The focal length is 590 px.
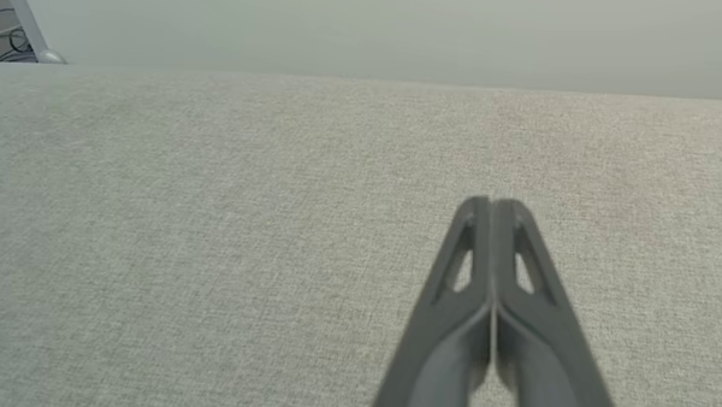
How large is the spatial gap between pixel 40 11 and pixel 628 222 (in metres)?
0.837

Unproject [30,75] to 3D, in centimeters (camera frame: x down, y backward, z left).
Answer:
(-11.3, -56.2, 28.5)

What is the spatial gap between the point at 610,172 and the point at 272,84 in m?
0.285

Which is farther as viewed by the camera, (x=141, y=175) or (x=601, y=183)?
(x=141, y=175)

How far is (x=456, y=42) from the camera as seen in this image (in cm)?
67.2

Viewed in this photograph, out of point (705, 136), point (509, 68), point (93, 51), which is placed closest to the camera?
point (705, 136)

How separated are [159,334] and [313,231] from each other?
8.7cm

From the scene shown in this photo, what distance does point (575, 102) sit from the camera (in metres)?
0.439

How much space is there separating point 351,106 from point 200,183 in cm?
12.7

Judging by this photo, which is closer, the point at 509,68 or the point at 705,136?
the point at 705,136

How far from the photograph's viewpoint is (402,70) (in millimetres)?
722

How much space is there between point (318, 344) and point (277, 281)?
0.047m

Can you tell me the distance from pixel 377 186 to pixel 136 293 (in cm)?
13.6

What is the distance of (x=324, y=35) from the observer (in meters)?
0.729

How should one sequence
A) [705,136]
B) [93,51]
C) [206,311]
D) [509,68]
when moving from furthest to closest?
1. [93,51]
2. [509,68]
3. [705,136]
4. [206,311]

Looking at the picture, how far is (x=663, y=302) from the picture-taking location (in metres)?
0.265

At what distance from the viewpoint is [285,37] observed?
0.750 m

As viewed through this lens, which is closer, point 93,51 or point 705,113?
point 705,113

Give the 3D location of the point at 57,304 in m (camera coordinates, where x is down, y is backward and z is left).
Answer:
(0.048, -0.318, 0.145)

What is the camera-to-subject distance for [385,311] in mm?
285

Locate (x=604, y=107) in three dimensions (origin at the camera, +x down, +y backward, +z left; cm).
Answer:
(-7.3, -42.9, -18.6)

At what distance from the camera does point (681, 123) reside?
396 millimetres

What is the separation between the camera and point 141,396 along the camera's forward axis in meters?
0.272
